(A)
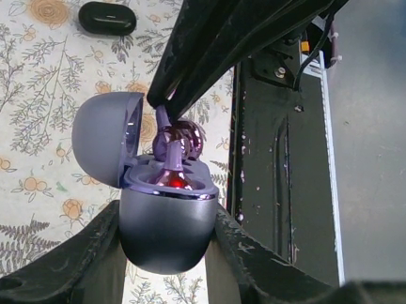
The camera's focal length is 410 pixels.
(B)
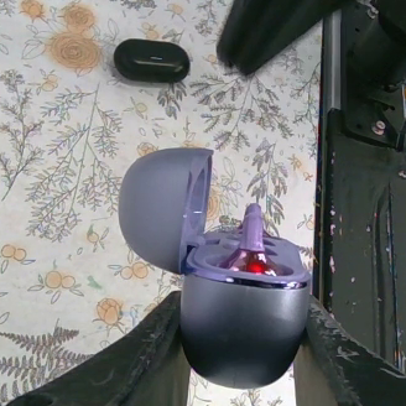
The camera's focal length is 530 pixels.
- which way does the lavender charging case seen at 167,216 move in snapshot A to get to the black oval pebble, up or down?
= up
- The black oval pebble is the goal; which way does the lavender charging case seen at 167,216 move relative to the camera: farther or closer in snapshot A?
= farther
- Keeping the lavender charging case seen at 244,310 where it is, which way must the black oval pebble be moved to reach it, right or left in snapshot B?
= right
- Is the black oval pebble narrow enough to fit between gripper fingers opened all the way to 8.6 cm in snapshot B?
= Yes.
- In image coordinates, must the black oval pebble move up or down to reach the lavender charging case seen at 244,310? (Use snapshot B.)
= down
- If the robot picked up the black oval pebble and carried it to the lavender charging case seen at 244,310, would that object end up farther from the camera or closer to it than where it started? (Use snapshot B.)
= closer
